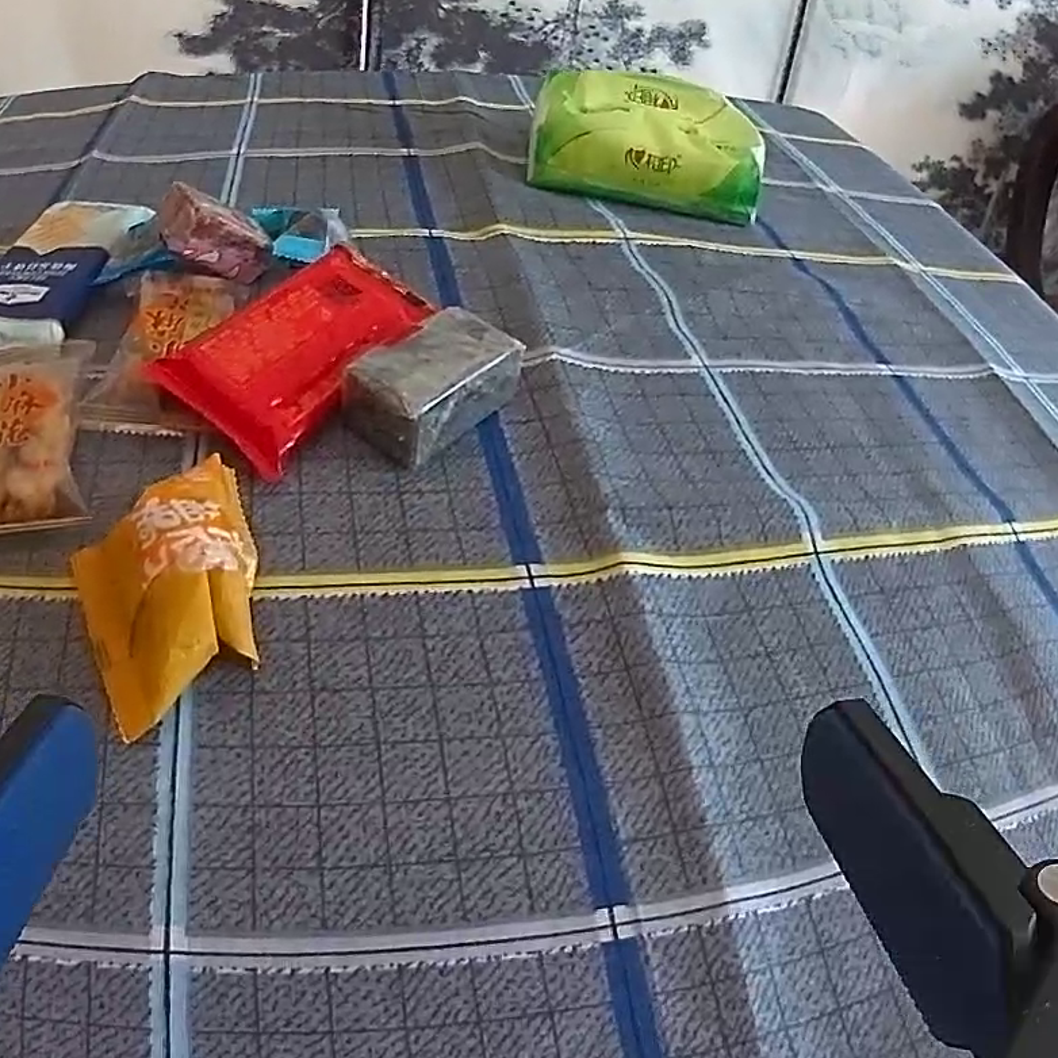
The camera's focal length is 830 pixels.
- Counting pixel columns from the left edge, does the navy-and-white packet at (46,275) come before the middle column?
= yes
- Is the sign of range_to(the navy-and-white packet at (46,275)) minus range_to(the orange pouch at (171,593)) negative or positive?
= positive
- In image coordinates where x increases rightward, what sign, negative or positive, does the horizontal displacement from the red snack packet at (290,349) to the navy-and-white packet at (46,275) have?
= negative
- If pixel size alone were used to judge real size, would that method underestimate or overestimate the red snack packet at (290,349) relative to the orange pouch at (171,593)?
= underestimate
